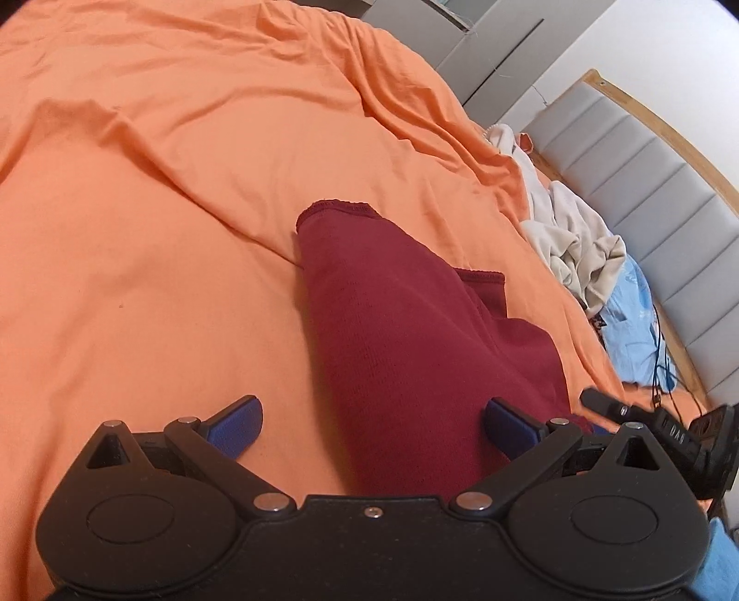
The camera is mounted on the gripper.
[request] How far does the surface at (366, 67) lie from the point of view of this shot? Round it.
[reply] It's about 59 centimeters away.
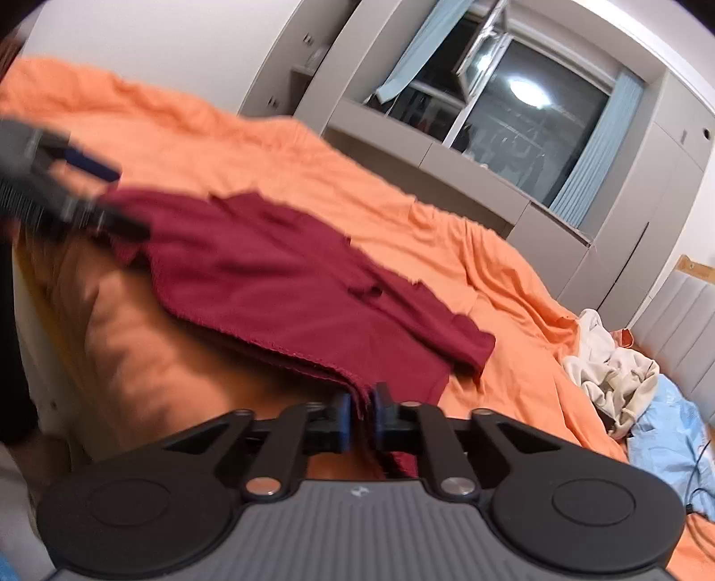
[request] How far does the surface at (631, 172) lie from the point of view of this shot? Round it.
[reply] It's about 142 centimeters away.
